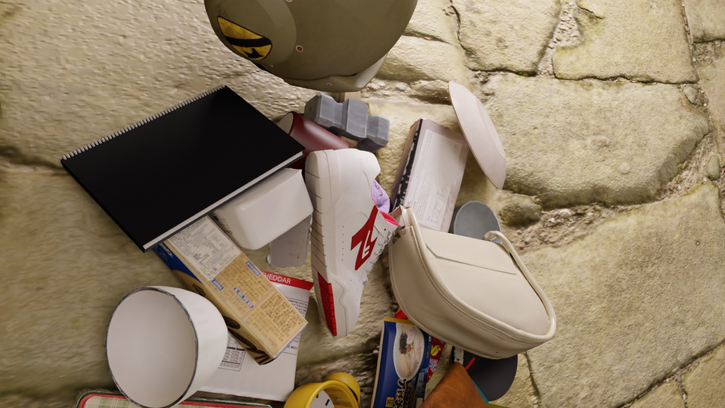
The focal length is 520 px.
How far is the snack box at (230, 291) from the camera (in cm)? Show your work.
Edge pixels: (177, 233), (284, 349)
Physical size ≈ 17.0 cm
Apparent size = √((284 − 177)² + (349 − 233)²) = 158 px
Depth = focal length × physical size ÷ apparent size = 520 × 17.0 ÷ 158 = 55.9 cm
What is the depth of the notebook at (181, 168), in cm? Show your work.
Edge pixels: (101, 207), (260, 111)
Physical size ≈ 20.2 cm
Apparent size = √((260 − 101)² + (207 − 111)²) = 186 px
Depth = focal length × physical size ÷ apparent size = 520 × 20.2 ÷ 186 = 56.5 cm
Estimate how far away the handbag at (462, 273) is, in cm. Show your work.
Edge pixels: (388, 268), (554, 312)
Physical size ≈ 23.2 cm
Apparent size = √((554 − 388)² + (312 − 268)²) = 172 px
Depth = focal length × physical size ÷ apparent size = 520 × 23.2 ÷ 172 = 70.1 cm
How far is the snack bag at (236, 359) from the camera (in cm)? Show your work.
Edge pixels: (268, 272), (245, 397)
Physical size ≈ 14.8 cm
Apparent size = √((268 − 245)² + (397 − 272)²) = 127 px
Depth = focal length × physical size ÷ apparent size = 520 × 14.8 ÷ 127 = 60.6 cm
